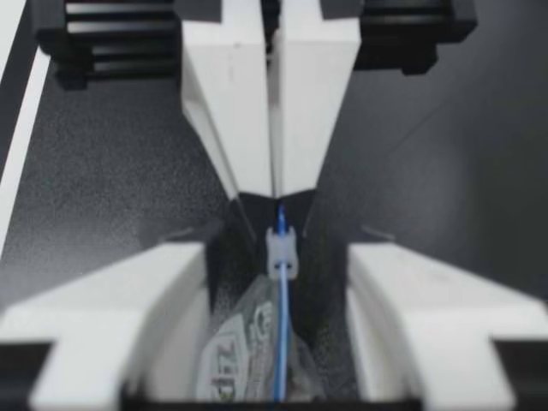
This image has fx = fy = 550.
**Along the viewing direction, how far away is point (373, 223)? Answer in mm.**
Approx. 330 millimeters.

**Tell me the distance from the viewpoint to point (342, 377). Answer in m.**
Approx. 0.288 meters.

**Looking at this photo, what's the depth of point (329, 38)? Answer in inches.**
Approx. 6.3 inches.

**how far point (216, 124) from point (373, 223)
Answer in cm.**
Approx. 19.2 centimeters.

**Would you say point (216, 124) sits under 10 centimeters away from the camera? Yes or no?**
No.

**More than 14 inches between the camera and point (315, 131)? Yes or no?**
No.

